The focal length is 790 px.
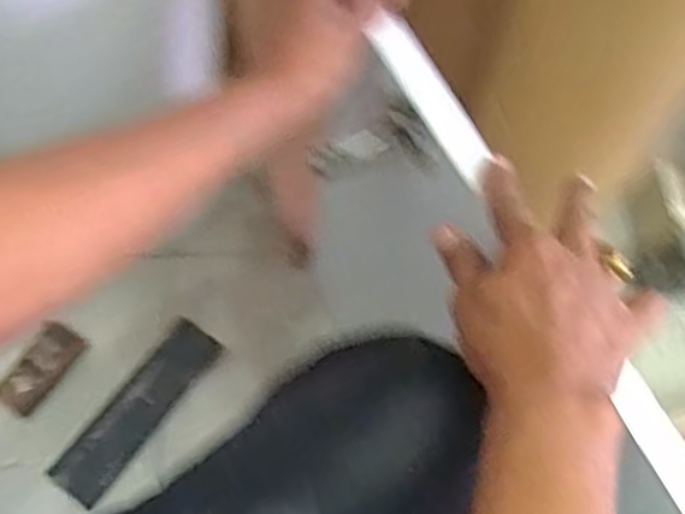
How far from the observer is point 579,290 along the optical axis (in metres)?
0.41

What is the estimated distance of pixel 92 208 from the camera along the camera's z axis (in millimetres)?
403

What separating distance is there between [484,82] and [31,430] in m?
0.61

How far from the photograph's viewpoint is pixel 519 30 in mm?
776

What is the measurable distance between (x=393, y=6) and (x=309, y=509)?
1.097 ft

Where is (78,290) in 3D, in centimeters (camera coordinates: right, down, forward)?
(-13.7, 1.7, 40.1)

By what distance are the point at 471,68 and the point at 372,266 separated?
0.24 meters

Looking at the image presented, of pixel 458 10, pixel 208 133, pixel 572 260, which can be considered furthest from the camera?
pixel 458 10

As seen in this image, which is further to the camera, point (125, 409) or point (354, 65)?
point (125, 409)

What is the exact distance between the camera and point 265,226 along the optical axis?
92.3cm

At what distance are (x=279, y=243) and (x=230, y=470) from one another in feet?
1.75

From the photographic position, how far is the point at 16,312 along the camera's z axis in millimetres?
367

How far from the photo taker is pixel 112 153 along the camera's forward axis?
1.394 ft

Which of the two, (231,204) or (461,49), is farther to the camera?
(231,204)

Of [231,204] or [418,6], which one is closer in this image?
[418,6]

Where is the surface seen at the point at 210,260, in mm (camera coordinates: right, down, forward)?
(-157, 4, 928)

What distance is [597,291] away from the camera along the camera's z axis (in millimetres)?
412

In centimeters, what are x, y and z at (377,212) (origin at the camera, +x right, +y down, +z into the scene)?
(3.9, -5.0, 89.3)

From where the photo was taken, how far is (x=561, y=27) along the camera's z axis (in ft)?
2.46

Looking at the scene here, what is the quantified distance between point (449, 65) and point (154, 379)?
1.508 ft

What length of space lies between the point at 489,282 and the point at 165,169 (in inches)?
7.47

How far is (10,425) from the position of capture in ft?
2.71

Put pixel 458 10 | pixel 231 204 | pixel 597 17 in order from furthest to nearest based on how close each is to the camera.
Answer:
pixel 231 204 → pixel 458 10 → pixel 597 17
